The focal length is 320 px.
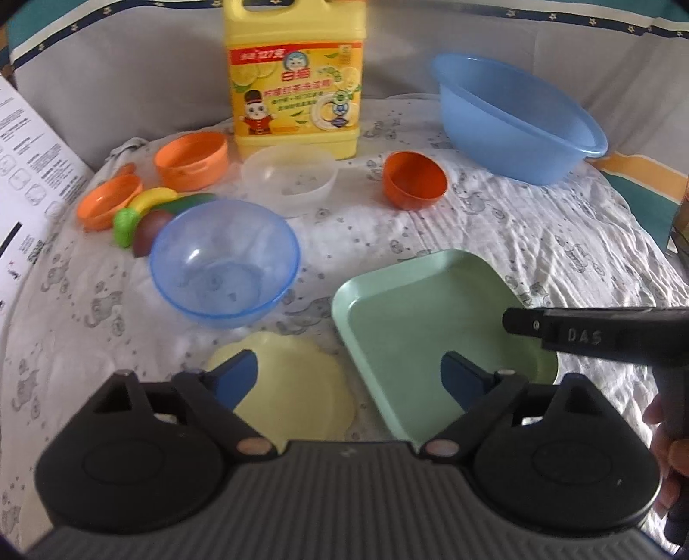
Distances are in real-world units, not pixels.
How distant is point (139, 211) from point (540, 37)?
63.3 centimetres

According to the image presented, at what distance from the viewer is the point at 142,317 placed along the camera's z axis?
0.214m

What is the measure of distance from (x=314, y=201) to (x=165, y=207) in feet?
0.503

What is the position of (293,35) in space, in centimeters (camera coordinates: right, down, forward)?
(-5.3, -23.2, 24.2)

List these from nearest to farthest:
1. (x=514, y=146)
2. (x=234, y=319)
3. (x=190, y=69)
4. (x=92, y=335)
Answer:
(x=234, y=319), (x=92, y=335), (x=514, y=146), (x=190, y=69)

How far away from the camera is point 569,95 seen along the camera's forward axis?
41.4cm

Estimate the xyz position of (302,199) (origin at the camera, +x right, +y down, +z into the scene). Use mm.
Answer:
(-38, -65, 264)

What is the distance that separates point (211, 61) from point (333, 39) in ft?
0.740

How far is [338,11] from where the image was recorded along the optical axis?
0.762 feet

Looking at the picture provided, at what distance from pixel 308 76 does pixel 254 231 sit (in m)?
0.174

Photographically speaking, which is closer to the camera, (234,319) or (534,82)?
(234,319)

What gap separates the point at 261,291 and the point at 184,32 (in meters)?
0.405

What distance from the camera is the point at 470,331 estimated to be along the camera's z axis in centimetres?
21.8

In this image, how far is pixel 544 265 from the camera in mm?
265

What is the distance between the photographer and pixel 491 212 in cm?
31.3

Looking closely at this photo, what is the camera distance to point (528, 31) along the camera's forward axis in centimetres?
34.4

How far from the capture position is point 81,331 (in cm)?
20.2

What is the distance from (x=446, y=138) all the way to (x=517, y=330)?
31.2 cm

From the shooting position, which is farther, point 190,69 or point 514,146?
point 190,69

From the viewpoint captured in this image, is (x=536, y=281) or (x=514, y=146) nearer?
(x=536, y=281)

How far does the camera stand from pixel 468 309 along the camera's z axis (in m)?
0.231

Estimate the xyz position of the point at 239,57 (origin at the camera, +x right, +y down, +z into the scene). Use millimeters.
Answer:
(-108, -219, 252)

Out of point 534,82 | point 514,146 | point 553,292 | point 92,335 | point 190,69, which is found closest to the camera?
point 92,335
